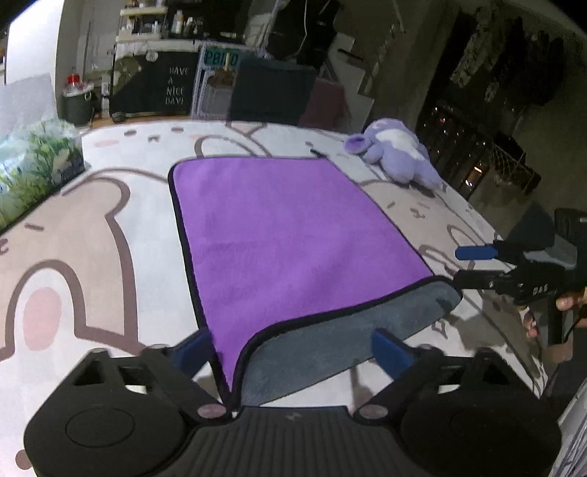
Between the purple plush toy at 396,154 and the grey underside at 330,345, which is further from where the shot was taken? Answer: The purple plush toy.
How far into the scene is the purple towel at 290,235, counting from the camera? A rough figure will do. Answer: 30 cm.
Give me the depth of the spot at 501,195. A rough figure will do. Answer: 178 cm.
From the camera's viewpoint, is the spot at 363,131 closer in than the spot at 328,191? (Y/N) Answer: N.
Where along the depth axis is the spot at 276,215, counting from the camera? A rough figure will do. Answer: 31 cm.
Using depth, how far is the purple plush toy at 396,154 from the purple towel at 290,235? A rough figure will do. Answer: 35 cm.
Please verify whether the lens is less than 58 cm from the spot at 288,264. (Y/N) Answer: Y.
